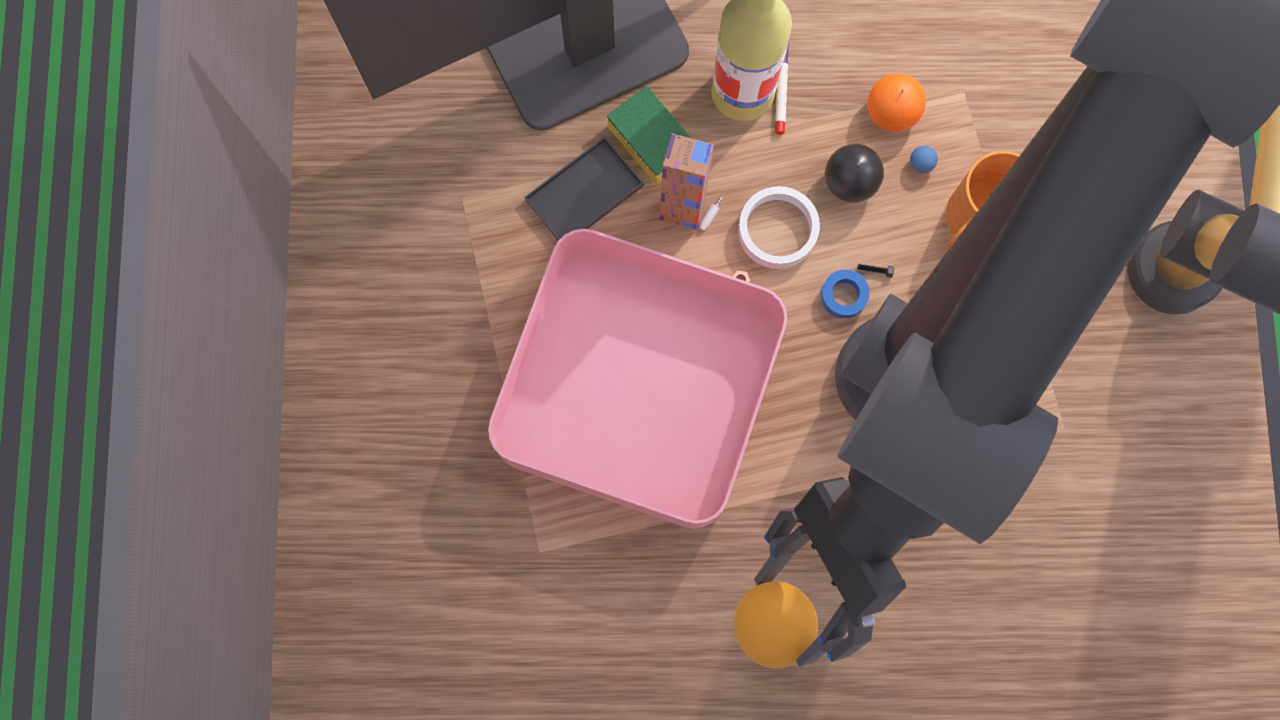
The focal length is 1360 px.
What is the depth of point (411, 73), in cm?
150.0
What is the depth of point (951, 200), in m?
1.573
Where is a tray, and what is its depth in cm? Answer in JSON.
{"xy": [584, 190], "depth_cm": 160.0}
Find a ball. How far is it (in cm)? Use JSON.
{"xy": [854, 173], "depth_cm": 153.9}
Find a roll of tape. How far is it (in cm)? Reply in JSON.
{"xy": [784, 196], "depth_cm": 158.6}
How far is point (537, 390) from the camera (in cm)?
155.3
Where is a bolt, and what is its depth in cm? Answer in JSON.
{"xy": [877, 269], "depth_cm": 157.6}
